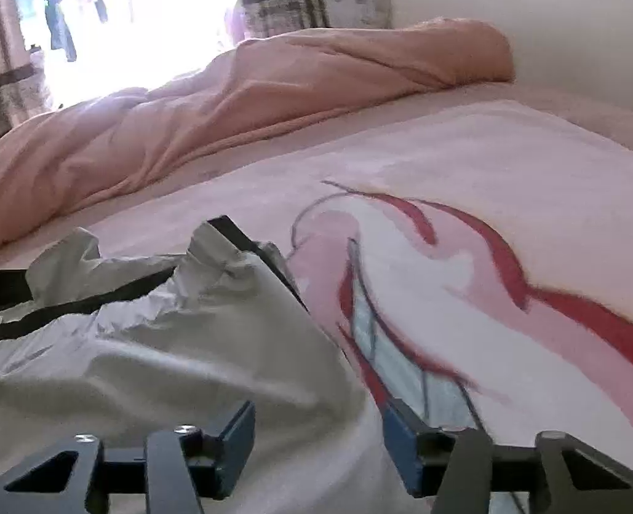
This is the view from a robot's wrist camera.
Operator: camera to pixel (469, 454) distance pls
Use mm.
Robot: 80 mm
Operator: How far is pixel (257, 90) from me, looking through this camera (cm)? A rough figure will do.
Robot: 76 cm
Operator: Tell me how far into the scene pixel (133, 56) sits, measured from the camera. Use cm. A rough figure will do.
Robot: 271 cm
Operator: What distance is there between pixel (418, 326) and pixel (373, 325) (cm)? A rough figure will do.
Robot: 3 cm
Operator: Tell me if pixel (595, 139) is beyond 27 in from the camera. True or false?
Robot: false
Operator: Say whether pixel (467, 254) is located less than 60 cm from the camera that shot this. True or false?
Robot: true
